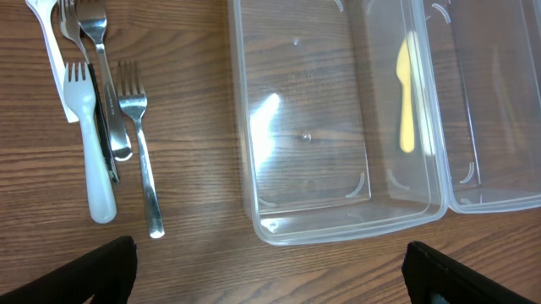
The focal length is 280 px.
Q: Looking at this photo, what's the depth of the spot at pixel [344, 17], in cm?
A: 36.6 cm
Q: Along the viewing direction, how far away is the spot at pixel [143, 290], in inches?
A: 10.2 in
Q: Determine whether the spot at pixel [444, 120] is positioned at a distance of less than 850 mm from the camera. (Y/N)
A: Y
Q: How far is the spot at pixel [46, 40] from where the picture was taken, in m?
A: 0.263 m
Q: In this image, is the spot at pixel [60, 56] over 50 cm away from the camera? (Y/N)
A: N
